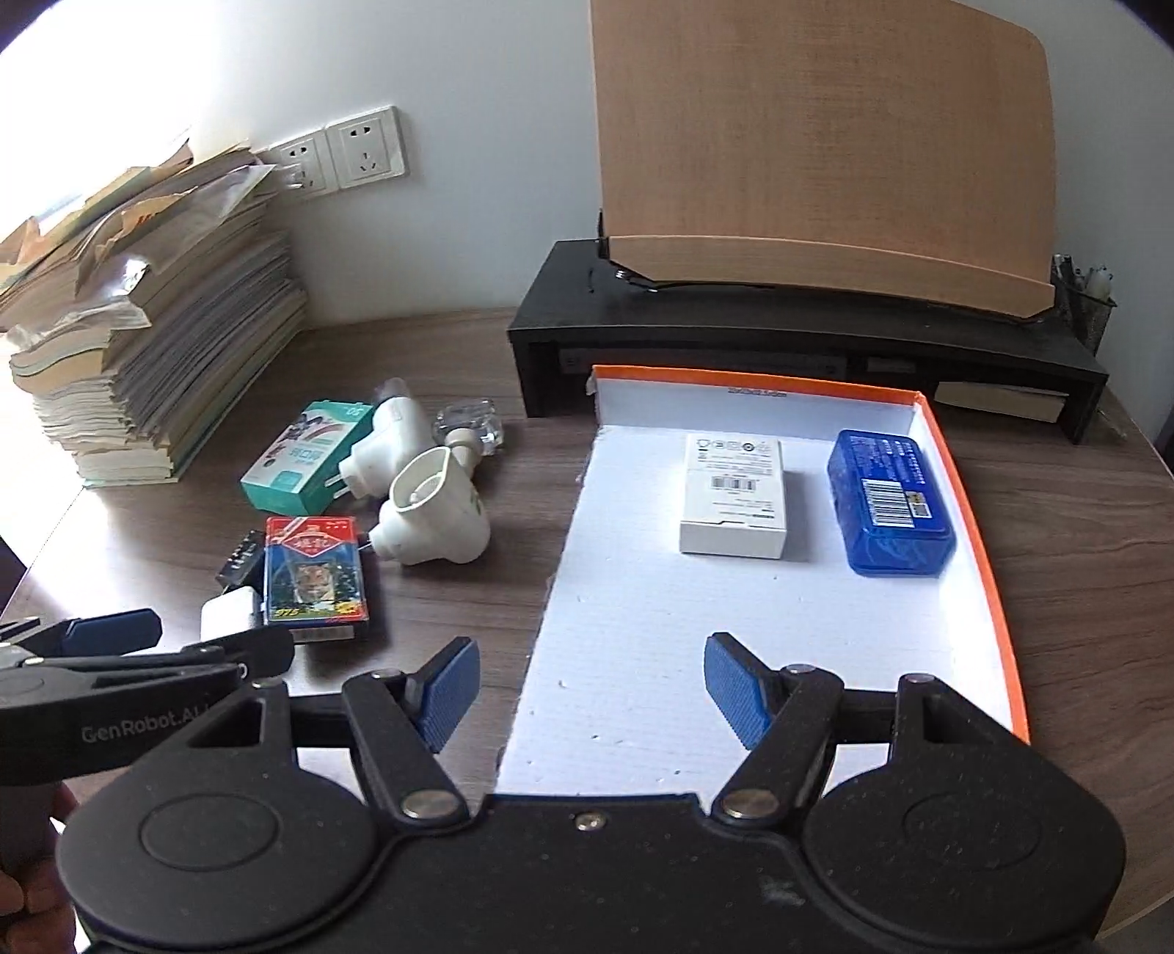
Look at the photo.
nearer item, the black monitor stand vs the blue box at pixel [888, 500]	The blue box.
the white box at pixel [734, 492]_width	0.057 m.
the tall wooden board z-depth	0.311 m.
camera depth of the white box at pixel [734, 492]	0.299 m.
